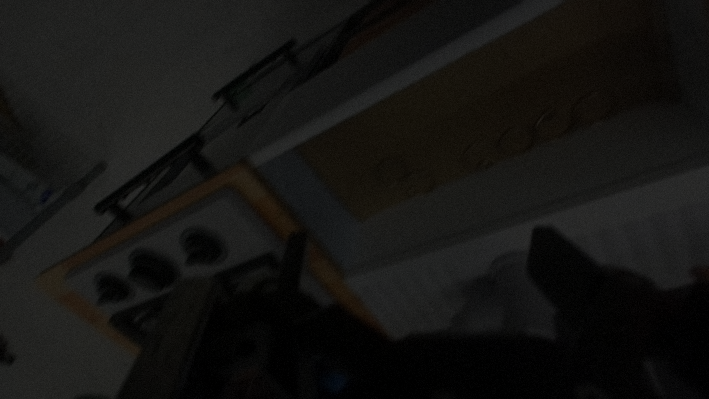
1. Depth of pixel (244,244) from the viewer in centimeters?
41.4 cm
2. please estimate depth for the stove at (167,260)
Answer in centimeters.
42.4 cm
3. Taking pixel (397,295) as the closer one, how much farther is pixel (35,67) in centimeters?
60.7 cm
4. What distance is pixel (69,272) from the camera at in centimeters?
46.2 cm
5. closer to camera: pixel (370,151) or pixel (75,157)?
pixel (370,151)
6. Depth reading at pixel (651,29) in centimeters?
32.8 cm
